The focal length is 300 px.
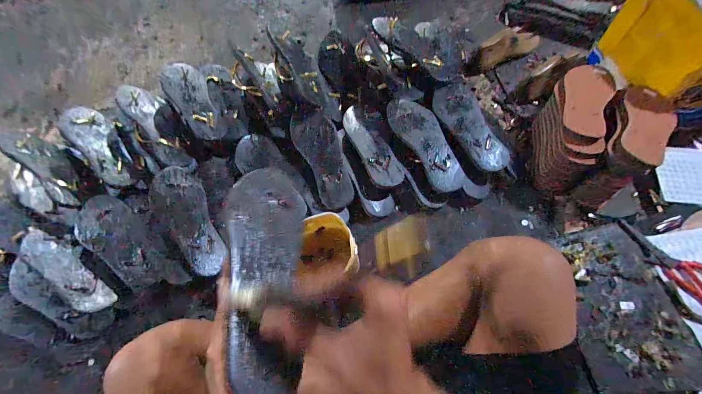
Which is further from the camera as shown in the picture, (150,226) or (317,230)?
(150,226)

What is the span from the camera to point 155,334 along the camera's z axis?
0.372 meters

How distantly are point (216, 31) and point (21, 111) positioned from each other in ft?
1.956

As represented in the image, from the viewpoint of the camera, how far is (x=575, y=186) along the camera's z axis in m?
0.568

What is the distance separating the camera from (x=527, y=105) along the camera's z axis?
0.737m

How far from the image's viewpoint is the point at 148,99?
689 millimetres

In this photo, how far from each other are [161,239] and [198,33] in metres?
0.751

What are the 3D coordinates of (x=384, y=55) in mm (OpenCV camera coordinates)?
(80, -343, 722)

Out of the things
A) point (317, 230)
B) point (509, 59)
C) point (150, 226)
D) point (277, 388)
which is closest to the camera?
point (277, 388)

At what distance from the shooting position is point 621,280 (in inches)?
20.37

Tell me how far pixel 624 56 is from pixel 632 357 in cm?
66.5

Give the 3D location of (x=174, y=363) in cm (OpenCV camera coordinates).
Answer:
(-22.0, 20.8, 37.2)

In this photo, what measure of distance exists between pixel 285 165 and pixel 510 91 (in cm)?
58.8

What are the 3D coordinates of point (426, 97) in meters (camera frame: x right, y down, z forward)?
(0.171, -0.224, 0.673)

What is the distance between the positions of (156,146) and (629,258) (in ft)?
3.161

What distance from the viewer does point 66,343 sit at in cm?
54.1

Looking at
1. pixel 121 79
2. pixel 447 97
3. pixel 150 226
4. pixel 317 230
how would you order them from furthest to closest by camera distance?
pixel 121 79 → pixel 447 97 → pixel 150 226 → pixel 317 230

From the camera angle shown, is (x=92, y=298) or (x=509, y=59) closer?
(x=92, y=298)

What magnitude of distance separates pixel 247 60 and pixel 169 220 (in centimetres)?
40.7

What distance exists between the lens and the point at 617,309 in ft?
1.657

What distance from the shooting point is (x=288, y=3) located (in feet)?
3.353

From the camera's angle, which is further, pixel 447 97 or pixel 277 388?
pixel 447 97

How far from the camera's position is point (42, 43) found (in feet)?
3.091
